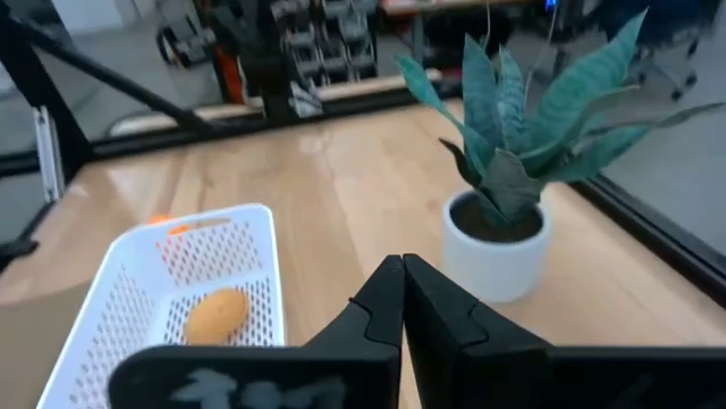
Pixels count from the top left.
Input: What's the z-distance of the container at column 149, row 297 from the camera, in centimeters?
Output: Its depth is about 34.9 centimeters.
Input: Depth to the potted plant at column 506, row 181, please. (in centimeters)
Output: 26.2 centimeters.
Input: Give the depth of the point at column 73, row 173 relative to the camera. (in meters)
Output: 0.589 meters, roughly.
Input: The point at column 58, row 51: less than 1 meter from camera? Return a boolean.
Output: true
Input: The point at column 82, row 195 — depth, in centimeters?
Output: The camera is 54.2 centimeters from the point at column 82, row 195.
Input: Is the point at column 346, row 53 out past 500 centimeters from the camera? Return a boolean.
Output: false
